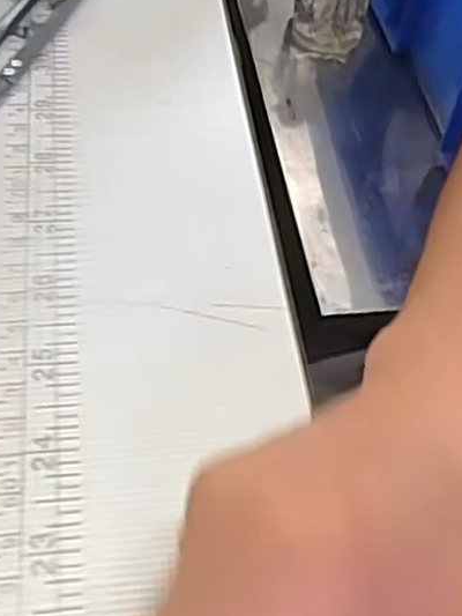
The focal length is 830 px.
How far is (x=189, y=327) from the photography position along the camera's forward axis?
257mm

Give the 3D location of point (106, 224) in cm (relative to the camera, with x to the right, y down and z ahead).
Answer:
(-4.1, -2.7, 27.2)

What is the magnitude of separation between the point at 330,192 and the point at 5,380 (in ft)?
1.395

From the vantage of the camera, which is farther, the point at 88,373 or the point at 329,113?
the point at 329,113

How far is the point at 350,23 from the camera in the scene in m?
0.702

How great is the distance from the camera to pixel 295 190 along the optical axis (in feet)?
2.037

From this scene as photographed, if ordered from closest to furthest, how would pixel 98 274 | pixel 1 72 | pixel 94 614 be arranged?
1. pixel 94 614
2. pixel 98 274
3. pixel 1 72

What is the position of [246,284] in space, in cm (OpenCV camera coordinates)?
(0.5, -0.8, 26.6)

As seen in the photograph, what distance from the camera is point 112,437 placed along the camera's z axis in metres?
0.236

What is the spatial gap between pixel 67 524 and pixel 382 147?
50.2cm

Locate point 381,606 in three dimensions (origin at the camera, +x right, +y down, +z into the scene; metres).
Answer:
(0.026, 0.050, 0.155)

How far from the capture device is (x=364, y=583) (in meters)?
0.155

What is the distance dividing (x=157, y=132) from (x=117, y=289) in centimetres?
7.1

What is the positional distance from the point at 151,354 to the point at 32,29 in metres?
0.145

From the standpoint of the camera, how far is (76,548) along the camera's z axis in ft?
0.719

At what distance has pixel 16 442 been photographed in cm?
23.1

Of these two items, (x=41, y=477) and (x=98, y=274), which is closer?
(x=41, y=477)

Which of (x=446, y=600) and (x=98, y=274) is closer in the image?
(x=446, y=600)

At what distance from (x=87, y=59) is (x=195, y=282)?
0.355 ft

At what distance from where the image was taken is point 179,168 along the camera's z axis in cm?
29.2

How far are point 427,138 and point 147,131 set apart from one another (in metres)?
0.423

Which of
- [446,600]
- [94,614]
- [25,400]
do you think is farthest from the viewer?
[25,400]

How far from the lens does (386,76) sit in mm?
708
